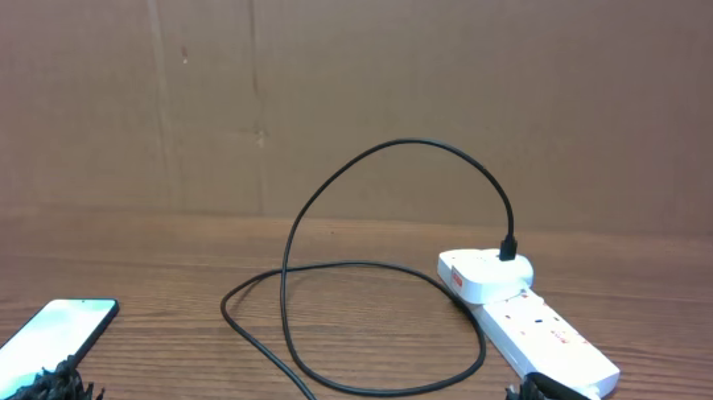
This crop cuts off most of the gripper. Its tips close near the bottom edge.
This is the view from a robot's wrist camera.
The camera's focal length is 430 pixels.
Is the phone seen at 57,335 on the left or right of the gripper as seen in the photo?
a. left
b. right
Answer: a. left
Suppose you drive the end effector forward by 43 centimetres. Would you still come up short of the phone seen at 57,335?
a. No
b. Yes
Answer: a. No
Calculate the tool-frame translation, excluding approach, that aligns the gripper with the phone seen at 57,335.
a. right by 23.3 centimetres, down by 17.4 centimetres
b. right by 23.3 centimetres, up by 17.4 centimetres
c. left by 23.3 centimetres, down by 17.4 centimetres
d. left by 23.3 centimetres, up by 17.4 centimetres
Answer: c. left by 23.3 centimetres, down by 17.4 centimetres
